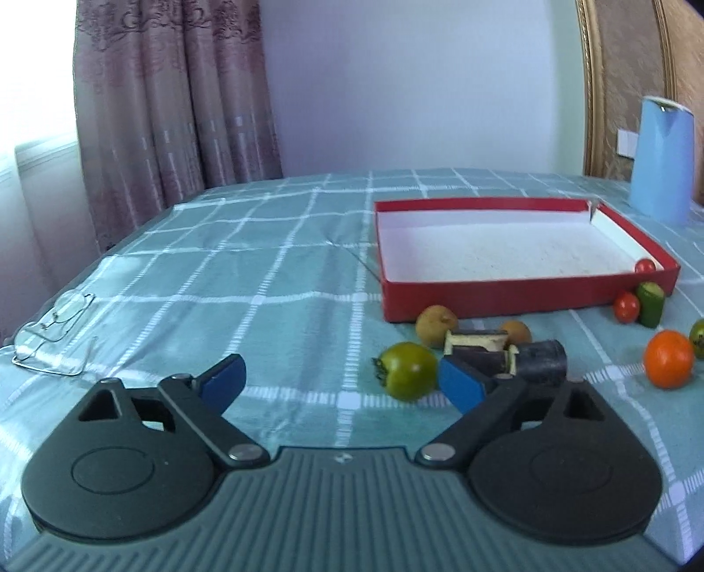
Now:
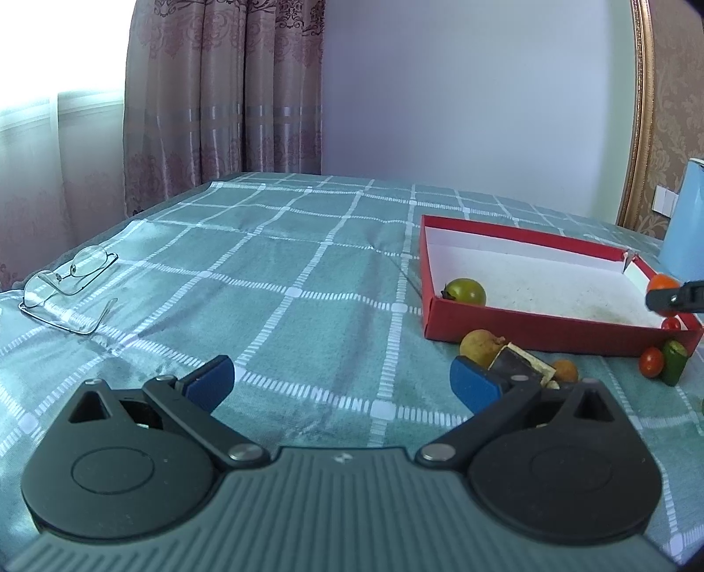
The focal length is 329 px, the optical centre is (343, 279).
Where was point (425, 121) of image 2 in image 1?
[376, 106]
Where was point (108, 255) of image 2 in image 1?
[86, 297]
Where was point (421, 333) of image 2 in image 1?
[382, 318]
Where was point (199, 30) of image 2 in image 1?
[139, 58]
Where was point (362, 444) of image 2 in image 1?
[331, 434]
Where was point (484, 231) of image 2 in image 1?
[439, 206]
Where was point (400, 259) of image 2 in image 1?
[358, 249]
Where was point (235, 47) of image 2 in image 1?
[177, 68]
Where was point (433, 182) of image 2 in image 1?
[394, 165]
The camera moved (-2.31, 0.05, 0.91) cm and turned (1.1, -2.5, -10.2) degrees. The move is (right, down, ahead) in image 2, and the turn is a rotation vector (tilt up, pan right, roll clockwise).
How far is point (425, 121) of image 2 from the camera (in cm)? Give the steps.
Match in image 1: (376, 106)
Lens distortion: too large to triangulate
Depth ≈ 109.8 cm
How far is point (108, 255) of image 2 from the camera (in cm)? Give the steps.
Match in image 1: (86, 297)
Lens distortion: too large to triangulate
Depth ≈ 30.9 cm
